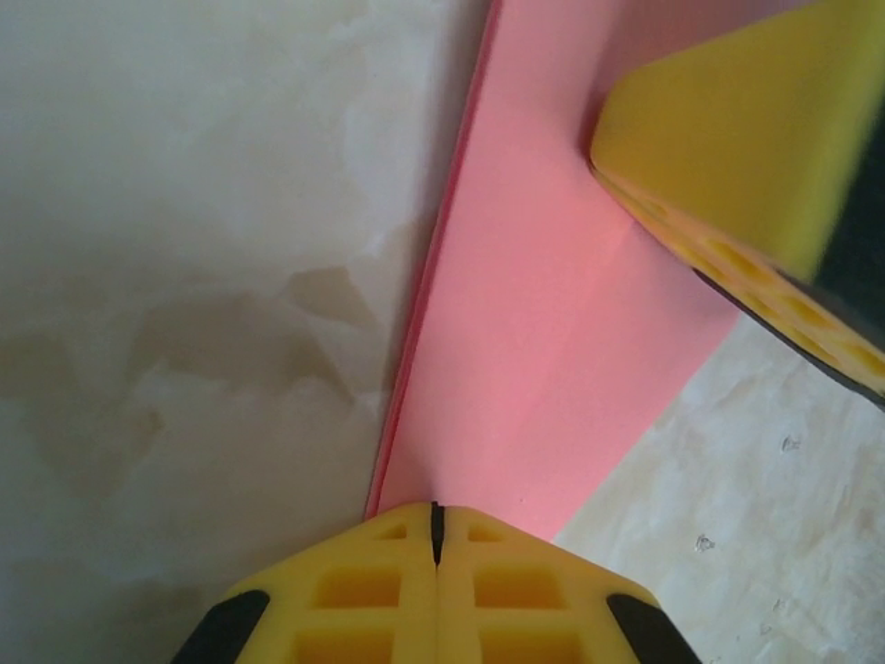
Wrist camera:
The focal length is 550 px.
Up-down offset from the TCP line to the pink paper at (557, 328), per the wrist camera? Up: 2.8 cm.
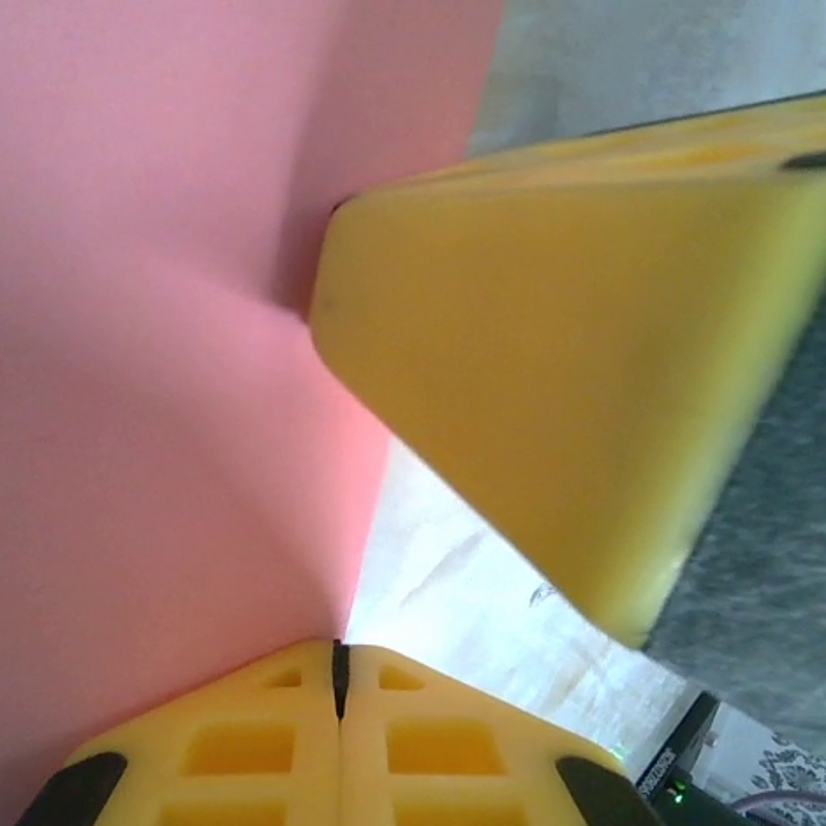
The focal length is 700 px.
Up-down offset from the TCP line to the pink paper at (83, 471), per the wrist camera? Up: 4.3 cm.
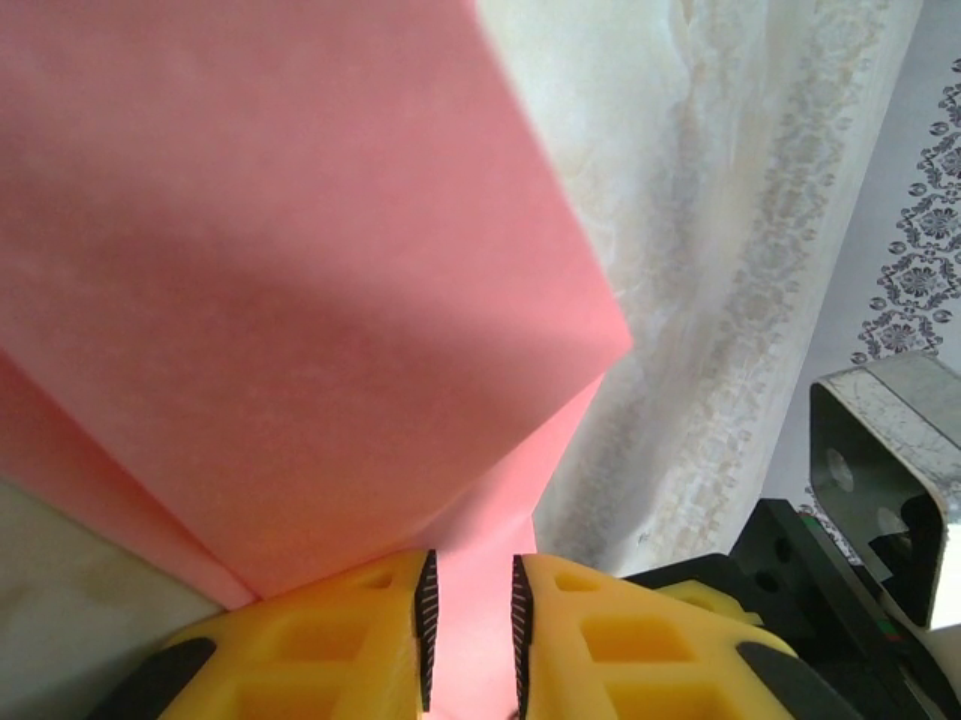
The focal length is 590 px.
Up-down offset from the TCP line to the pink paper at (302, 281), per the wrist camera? Up: 5.4 cm.
